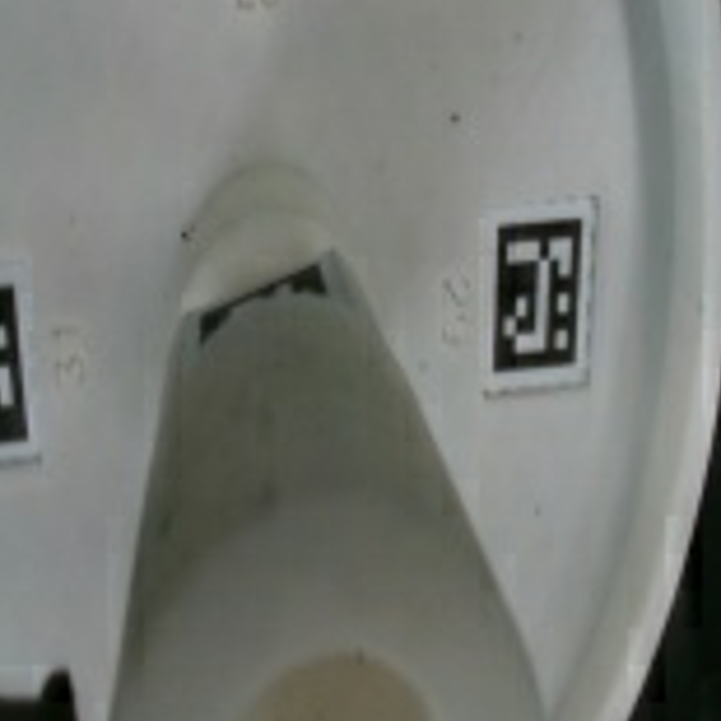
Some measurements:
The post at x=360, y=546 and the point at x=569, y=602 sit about 137 mm from each other.
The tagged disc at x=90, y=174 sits 149 mm from the camera.
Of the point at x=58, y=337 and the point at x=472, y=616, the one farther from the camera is the point at x=58, y=337.
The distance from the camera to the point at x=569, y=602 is 187 mm.
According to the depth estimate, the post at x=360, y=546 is 62 mm from the camera.
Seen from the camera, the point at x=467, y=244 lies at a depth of 166 mm.
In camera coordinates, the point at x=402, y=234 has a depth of 163 mm.
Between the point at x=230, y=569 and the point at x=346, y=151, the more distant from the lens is the point at x=346, y=151.
